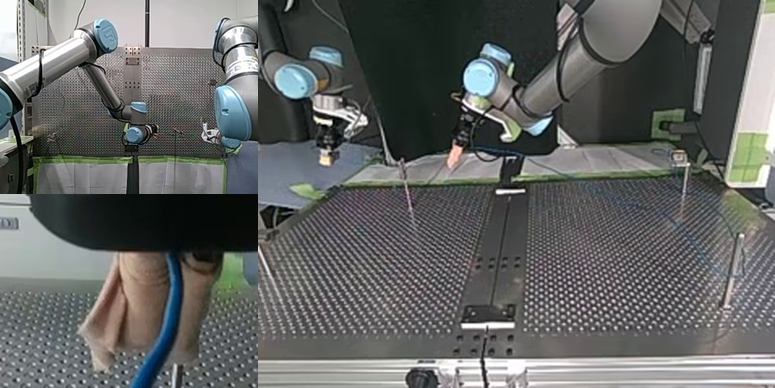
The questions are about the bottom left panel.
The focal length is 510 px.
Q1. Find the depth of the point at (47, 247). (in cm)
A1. Close to 116.6 centimetres.

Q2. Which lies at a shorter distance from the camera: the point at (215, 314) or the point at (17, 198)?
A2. The point at (215, 314) is closest.

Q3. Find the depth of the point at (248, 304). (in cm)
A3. Its depth is about 69.8 centimetres.

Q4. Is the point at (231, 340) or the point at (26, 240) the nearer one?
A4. The closer one is the point at (231, 340).

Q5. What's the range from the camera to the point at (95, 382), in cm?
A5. Around 47.3 centimetres.

